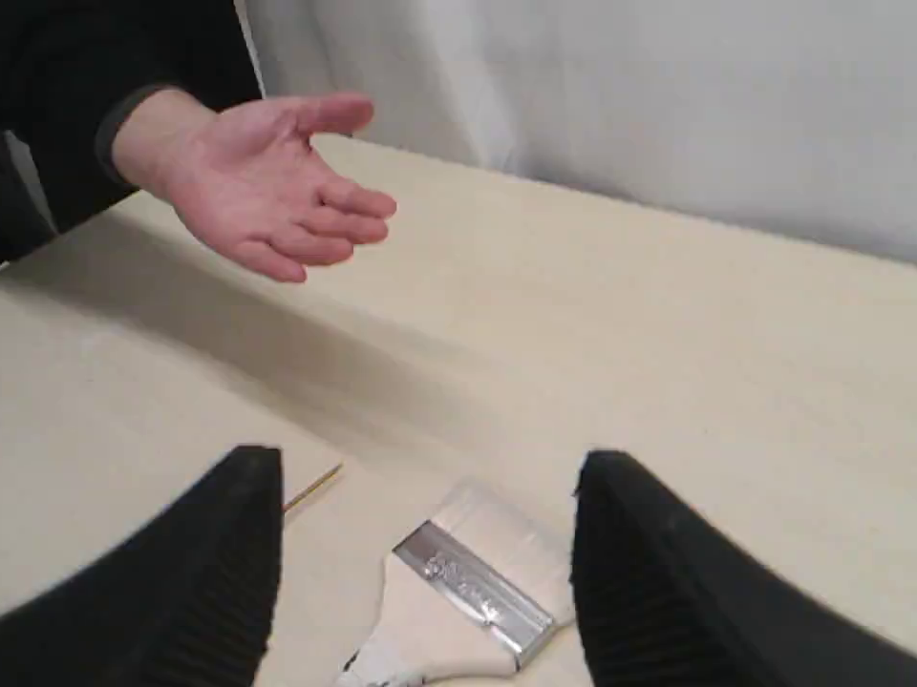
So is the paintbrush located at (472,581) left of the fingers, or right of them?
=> right
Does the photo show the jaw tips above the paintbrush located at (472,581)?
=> yes
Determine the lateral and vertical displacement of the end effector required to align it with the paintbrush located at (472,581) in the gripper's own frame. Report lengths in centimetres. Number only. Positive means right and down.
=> [2.6, 22.8]
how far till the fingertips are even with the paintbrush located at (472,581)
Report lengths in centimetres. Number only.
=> 27.2
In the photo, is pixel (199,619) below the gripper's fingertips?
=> yes
